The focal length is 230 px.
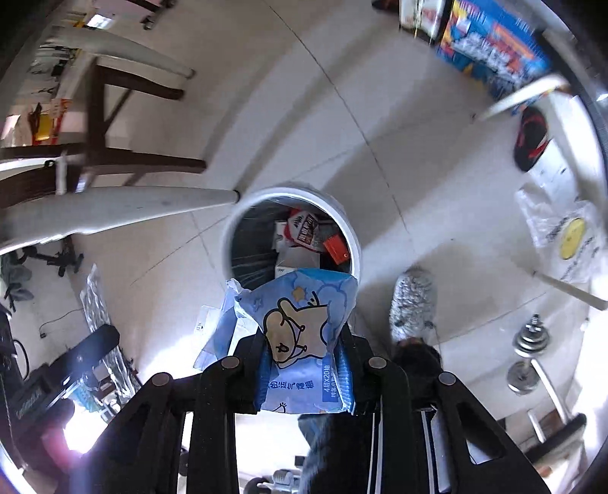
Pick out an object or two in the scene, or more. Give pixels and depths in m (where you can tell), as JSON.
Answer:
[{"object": "dark wooden chair", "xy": [95, 117]}, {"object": "blue tissue packet", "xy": [300, 334], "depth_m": 0.094}]

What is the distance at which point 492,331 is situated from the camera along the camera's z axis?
1.538 feet

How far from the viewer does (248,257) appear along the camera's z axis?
0.42 meters

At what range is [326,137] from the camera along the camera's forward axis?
0.50 metres

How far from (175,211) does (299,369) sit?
0.41 metres

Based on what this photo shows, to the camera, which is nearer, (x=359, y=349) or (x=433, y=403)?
(x=433, y=403)

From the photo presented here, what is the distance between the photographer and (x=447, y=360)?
52.7 cm

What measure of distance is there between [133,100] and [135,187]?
0.88 m

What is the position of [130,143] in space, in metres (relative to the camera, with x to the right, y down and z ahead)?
(-0.741, -0.508, 0.718)

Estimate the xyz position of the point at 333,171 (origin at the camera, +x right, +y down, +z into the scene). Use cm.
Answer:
(7.2, -20.6, 51.7)

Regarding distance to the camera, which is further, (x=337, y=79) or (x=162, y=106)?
(x=162, y=106)

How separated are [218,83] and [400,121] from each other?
1.794 feet

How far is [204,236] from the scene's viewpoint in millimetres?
676

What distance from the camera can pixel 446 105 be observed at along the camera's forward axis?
388mm

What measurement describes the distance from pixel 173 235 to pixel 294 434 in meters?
0.92

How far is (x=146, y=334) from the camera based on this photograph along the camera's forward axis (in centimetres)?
96.9

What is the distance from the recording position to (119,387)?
1.10m
